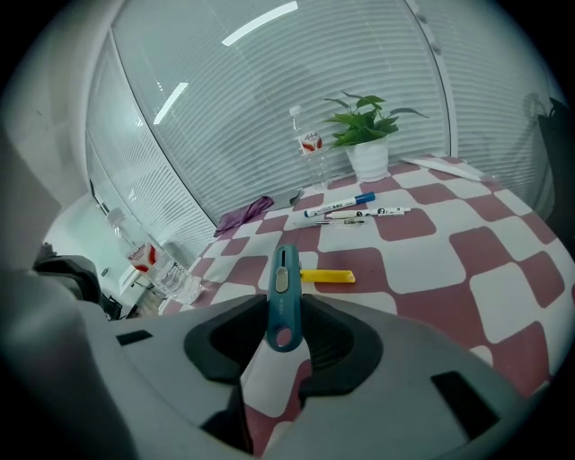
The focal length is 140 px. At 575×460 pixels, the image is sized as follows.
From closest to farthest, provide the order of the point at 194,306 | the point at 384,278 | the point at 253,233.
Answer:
the point at 384,278
the point at 194,306
the point at 253,233

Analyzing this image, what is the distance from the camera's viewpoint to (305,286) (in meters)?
0.166

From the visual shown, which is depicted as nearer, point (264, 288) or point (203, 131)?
point (264, 288)

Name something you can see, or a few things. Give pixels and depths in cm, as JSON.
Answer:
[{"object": "plant", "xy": [365, 135], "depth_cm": 22.6}]

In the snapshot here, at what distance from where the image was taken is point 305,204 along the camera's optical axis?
0.350 metres

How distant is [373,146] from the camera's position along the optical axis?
0.751ft

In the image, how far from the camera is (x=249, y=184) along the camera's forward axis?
21.06 inches

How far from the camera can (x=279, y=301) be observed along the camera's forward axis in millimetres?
104

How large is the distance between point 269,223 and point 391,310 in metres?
0.306

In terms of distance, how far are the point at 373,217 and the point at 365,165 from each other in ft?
0.477

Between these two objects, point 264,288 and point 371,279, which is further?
point 264,288

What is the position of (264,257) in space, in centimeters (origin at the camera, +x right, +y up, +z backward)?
(-4.1, -5.6, -25.1)

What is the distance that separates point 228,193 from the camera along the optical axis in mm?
582

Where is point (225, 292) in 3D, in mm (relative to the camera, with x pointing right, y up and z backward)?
(-108, -115, -217)

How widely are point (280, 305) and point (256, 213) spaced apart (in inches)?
14.31

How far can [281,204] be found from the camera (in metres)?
0.409

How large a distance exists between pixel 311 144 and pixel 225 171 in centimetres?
37.9

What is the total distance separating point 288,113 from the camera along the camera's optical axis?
344mm
